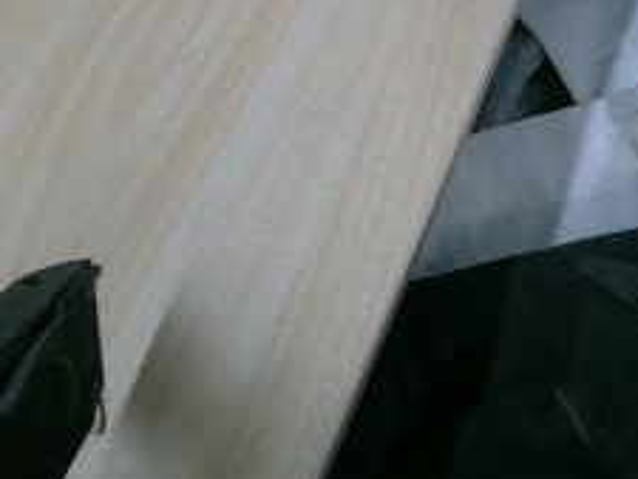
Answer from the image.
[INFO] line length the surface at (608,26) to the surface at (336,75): 0.06 m
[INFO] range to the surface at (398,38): 0.12 m
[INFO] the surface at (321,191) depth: 0.12 m
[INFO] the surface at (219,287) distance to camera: 0.11 m
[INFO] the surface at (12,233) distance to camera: 0.12 m
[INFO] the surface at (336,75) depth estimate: 0.12 m
